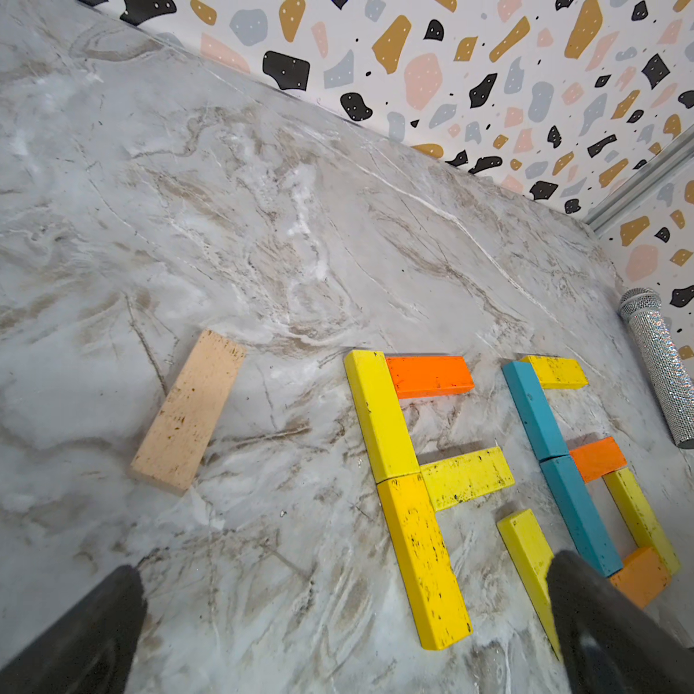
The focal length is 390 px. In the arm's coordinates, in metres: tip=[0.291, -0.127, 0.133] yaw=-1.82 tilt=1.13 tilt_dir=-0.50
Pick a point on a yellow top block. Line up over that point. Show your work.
Yellow top block: pixel (557, 371)
Where the gripper would land: (211, 614)
Gap right in the picture: about 0.322 m
Gap up in the picture: about 0.210 m
Picture right, in the arm's axes = (cos(yaw), sin(yaw)) = (cos(-1.82), sin(-1.82)) = (-0.247, -0.969)
Picture up, in the arm's axes = (-sin(yaw), cos(yaw)) = (0.969, -0.247)
Move = gap right * picture right + gap up * picture up = 0.322 * (-0.247, -0.969) + 0.210 * (0.969, -0.247) = (0.124, -0.364) m
Goal = tip + move = (0.291, -0.127) + (0.124, -0.364) = (0.415, -0.491) m
Length of the move = sqrt(0.124^2 + (-0.364)^2) = 0.385 m
Lined up already (within 0.02 m)? 0.385 >= 0.02, so no
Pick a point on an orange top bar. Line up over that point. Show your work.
Orange top bar: pixel (429, 376)
Where the gripper would land: (211, 614)
Gap right in the picture: about 0.145 m
Gap up in the picture: about 0.156 m
Picture right, in the arm's axes = (cos(yaw), sin(yaw)) = (cos(-1.82), sin(-1.82)) = (-0.247, -0.969)
Picture up, in the arm's axes = (-sin(yaw), cos(yaw)) = (0.969, -0.247)
Move = gap right * picture right + gap up * picture up = 0.145 * (-0.247, -0.969) + 0.156 * (0.969, -0.247) = (0.115, -0.179) m
Goal = tip + move = (0.291, -0.127) + (0.115, -0.179) = (0.406, -0.306) m
Length of the move = sqrt(0.115^2 + (-0.179)^2) = 0.213 m
Lined up already (within 0.02 m)? 0.213 >= 0.02, so no
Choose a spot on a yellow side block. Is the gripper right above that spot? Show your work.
Yellow side block: pixel (638, 516)
Where the gripper would land: (211, 614)
Gap right in the picture: about 0.377 m
Gap up in the picture: about 0.078 m
Picture right, in the arm's axes = (cos(yaw), sin(yaw)) = (cos(-1.82), sin(-1.82)) = (-0.247, -0.969)
Picture up, in the arm's axes = (-sin(yaw), cos(yaw)) = (0.969, -0.247)
Move = gap right * picture right + gap up * picture up = 0.377 * (-0.247, -0.969) + 0.078 * (0.969, -0.247) = (-0.018, -0.385) m
Goal = tip + move = (0.291, -0.127) + (-0.018, -0.385) = (0.273, -0.512) m
Length of the move = sqrt((-0.018)^2 + (-0.385)^2) = 0.385 m
Lined up (within 0.02 m)? 0.385 >= 0.02, so no
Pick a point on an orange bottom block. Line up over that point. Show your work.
Orange bottom block: pixel (641, 576)
Where the gripper would land: (211, 614)
Gap right in the picture: about 0.346 m
Gap up in the picture: about 0.030 m
Picture right, in the arm's axes = (cos(yaw), sin(yaw)) = (cos(-1.82), sin(-1.82)) = (-0.247, -0.969)
Picture up, in the arm's axes = (-sin(yaw), cos(yaw)) = (0.969, -0.247)
Move = gap right * picture right + gap up * picture up = 0.346 * (-0.247, -0.969) + 0.030 * (0.969, -0.247) = (-0.056, -0.343) m
Goal = tip + move = (0.291, -0.127) + (-0.056, -0.343) = (0.235, -0.470) m
Length of the move = sqrt((-0.056)^2 + (-0.343)^2) = 0.348 m
Lined up already (within 0.02 m)? 0.348 >= 0.02, so no
